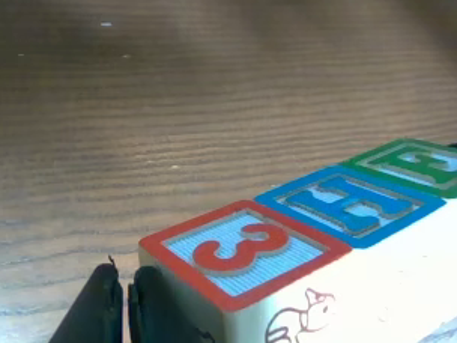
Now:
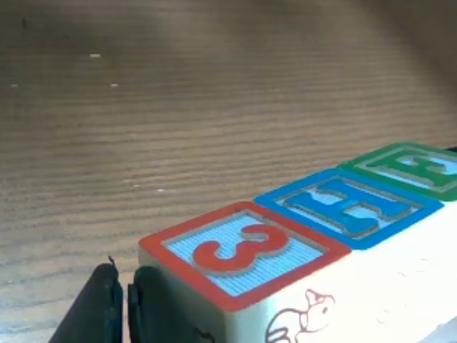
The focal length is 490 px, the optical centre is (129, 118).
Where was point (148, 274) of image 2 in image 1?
on the gripper
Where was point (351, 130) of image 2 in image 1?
[370, 106]
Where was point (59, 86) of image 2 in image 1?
[68, 56]
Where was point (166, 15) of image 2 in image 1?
out of view
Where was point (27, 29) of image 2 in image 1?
out of view
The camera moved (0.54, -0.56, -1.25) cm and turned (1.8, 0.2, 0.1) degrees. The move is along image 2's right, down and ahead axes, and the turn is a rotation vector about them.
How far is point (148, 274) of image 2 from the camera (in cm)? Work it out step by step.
In image 1: it moves with the camera, so can't triangulate
Depth by eye ≈ 8.6 cm
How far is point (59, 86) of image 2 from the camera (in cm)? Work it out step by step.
In image 1: (68, 56)
Lens distortion: small
With the camera's turn undone = (68, 56) rotated by (-1.8, -0.2, -0.1) degrees = (66, 72)
Parallax in y = 72 - 86 = -14 px
Pixels from centre = 72 - 118 = -46 px
Depth = (focal length * move down - pixels from centre * move ahead) / parallax = (490 * (-0.56) - (-46) * (-1.25)) / (-14) = (-274.4 - 57.5) / (-14) = -331.9 / (-14) = 23.7 cm
